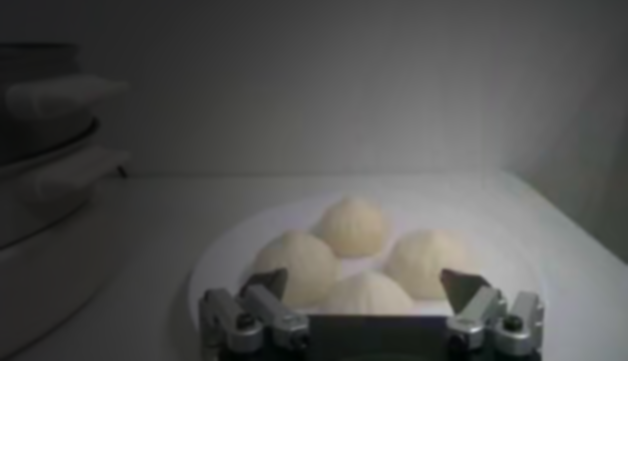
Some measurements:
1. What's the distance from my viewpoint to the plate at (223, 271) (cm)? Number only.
39.4
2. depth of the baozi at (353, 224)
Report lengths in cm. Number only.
41.4
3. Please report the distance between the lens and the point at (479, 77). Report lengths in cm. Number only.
57.2
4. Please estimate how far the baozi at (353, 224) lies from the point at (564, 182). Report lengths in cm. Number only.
42.4
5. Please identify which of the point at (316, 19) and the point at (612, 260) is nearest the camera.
point at (612, 260)
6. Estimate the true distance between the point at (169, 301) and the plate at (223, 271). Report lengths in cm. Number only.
5.6
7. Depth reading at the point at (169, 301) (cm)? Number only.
39.0
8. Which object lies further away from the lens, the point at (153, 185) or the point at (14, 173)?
point at (153, 185)
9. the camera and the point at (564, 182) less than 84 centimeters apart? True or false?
true
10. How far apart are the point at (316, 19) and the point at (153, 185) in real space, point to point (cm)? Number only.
34.7
